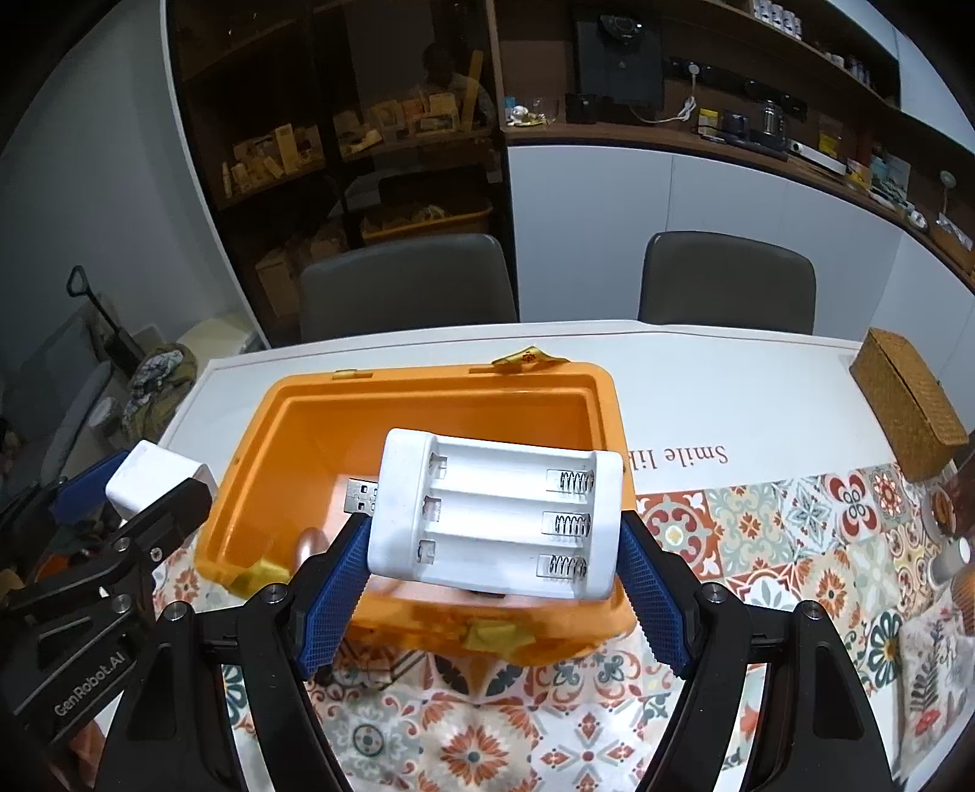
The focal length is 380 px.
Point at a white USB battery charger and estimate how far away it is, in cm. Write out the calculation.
Location: (497, 512)
Edges: (488, 593), (504, 442)
Span in pixels = sqrt((504 - 488)^2 + (593 - 442)^2) = 152 px
Real span ≈ 4.7 cm
Depth = focal length * real span / span in pixels = 380 * 4.7 / 152 = 11.8 cm
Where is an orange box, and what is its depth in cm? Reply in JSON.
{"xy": [427, 396], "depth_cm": 29.6}
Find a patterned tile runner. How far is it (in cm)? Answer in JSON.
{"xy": [793, 530], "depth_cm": 30.2}
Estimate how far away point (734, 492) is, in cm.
34.6
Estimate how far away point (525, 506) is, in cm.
11.2
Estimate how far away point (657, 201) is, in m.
0.735
